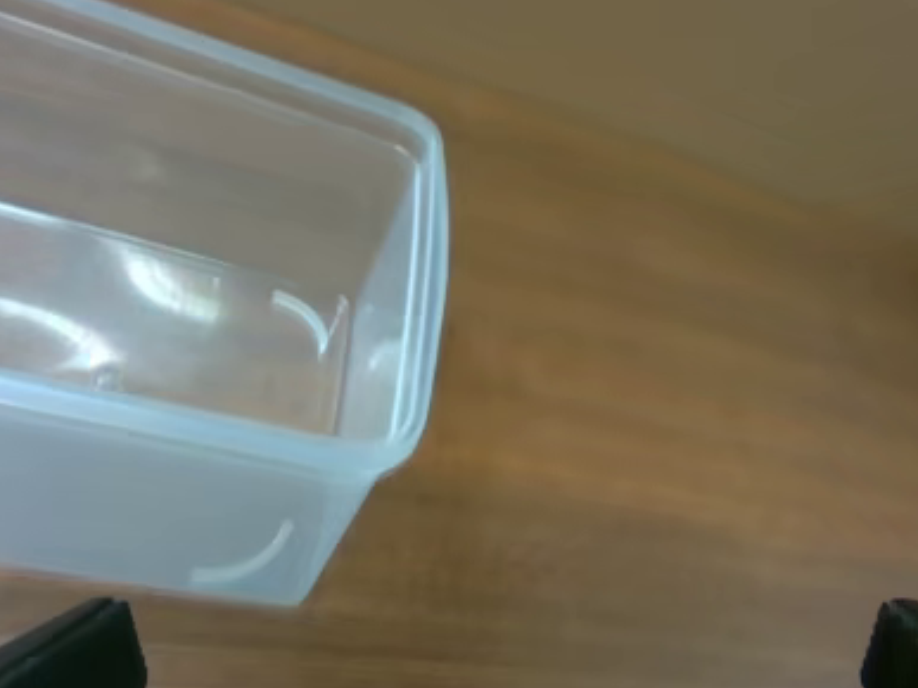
<question>How far apart sideways are the gripper tips and the container at x=98, y=221, and in what direction in m?</question>
<answer>Measured sideways from the fingers, the position of the container at x=98, y=221 is 0.180m left.</answer>
<question>In gripper-forward terms, how far away is the container at x=98, y=221 from the tips in m?</question>
<answer>Projected onto the approach axis, the distance from the fingertips to the container at x=98, y=221 comes to 0.258m.</answer>
